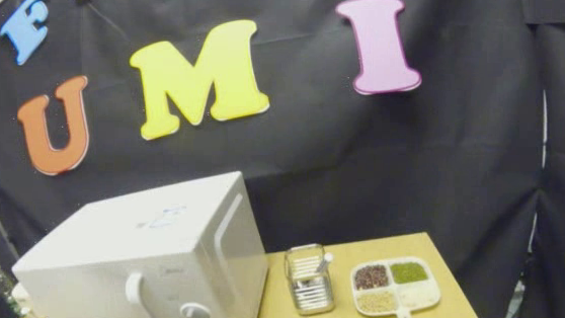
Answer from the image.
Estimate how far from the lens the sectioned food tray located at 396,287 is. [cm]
I'd estimate 51.7cm.
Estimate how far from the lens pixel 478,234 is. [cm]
I'd estimate 79.5cm.
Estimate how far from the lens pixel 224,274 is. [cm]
I'd estimate 43.3cm.
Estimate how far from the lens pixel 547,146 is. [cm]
I'd estimate 69.5cm.
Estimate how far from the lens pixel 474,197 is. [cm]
I'd estimate 78.1cm.
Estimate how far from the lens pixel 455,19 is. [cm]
I'd estimate 70.0cm.
